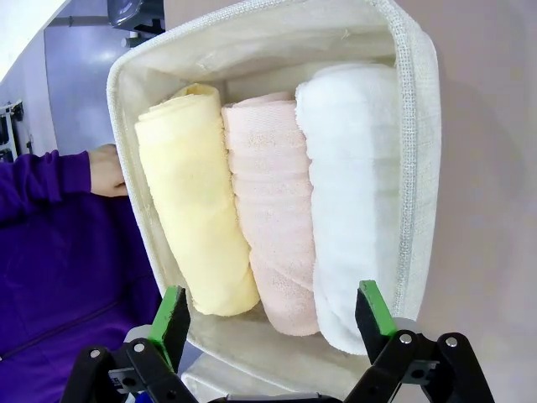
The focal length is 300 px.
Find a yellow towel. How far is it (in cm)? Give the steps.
Location: (197, 206)
Opposite edges: (157, 211), (234, 195)
Apparent span = sqrt((234 - 157)^2 + (211 - 195)^2) = 79 px
Actual span: about 6.7 cm
Depth = focal length * actual span / apparent span = 300 * 6.7 / 79 = 25.4 cm
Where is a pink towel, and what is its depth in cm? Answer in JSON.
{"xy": [269, 202], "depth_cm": 22.9}
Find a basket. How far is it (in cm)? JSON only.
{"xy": [414, 152], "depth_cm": 11.7}
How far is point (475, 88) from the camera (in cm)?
18.1
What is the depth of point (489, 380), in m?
0.242
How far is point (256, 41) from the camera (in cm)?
17.9
